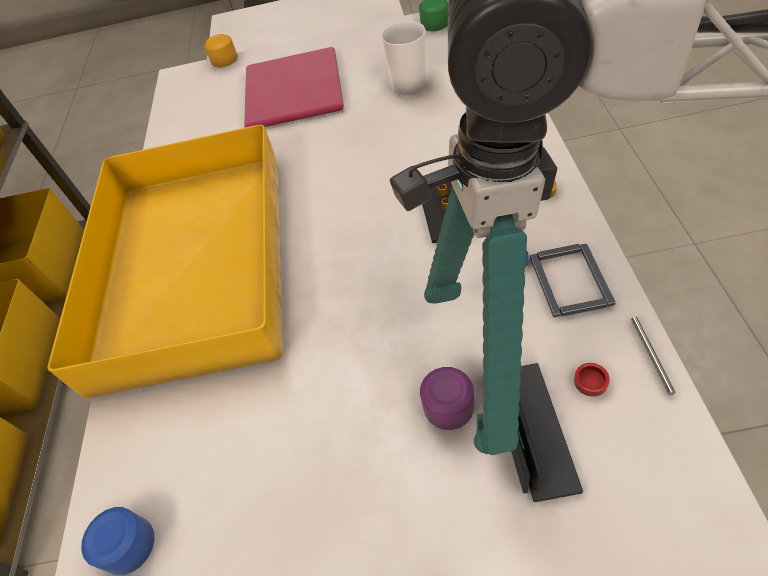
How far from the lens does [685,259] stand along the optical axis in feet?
5.79

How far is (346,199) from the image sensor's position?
105.8cm

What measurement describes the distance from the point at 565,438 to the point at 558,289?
237mm

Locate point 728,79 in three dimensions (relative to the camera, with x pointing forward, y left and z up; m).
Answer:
(2.245, -1.355, 0.820)

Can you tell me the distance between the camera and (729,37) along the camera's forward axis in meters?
0.34

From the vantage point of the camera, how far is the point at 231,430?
80.5 centimetres

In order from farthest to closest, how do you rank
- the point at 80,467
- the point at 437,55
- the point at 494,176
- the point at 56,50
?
the point at 56,50 → the point at 437,55 → the point at 80,467 → the point at 494,176

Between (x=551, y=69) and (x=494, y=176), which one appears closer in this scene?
(x=551, y=69)

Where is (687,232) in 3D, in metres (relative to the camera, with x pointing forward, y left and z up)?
(1.824, -0.970, 0.177)

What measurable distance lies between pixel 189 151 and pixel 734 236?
5.338 feet

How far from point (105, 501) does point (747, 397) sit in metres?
1.49

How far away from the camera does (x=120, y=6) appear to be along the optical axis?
3.33 meters

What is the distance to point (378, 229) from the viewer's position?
999 mm

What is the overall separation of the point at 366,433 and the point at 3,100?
5.653ft

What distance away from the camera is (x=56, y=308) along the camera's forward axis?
1.95 meters

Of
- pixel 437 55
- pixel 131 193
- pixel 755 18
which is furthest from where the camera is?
pixel 437 55

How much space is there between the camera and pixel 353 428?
779 mm

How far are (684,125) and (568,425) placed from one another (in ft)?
5.98

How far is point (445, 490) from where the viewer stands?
2.328 ft

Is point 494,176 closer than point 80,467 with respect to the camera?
Yes

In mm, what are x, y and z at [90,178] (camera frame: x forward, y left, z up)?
(2495, 1283, 479)

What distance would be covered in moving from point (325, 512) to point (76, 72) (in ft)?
10.58

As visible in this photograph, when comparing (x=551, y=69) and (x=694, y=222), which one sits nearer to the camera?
(x=551, y=69)
